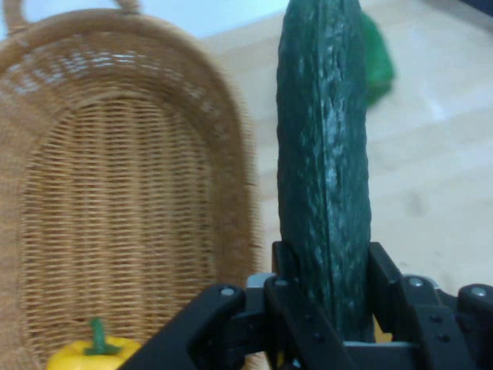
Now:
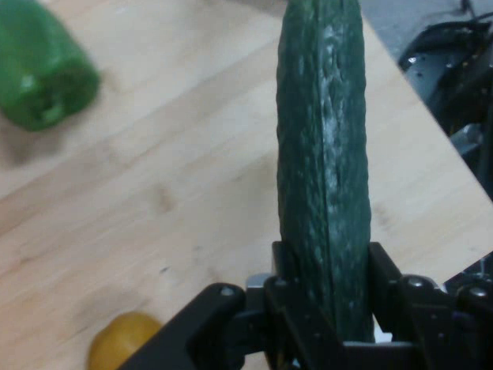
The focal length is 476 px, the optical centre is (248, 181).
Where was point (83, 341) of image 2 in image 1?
hidden
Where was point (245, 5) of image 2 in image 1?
out of view
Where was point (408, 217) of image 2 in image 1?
out of view
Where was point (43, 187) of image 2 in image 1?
hidden
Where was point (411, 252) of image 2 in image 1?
out of view
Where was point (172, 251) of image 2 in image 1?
[412, 242]
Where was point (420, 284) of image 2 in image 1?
on the gripper
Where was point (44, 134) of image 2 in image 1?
hidden
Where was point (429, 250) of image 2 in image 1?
out of view
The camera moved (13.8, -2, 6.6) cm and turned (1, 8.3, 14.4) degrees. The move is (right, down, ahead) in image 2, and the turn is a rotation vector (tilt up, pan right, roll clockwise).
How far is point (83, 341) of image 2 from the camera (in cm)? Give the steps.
Match in image 1: hidden, so can't triangulate
Estimated depth ≈ 32.9 cm
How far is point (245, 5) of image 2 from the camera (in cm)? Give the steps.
Match in image 1: out of view, so can't triangulate
Estimated depth ≈ 36.9 cm
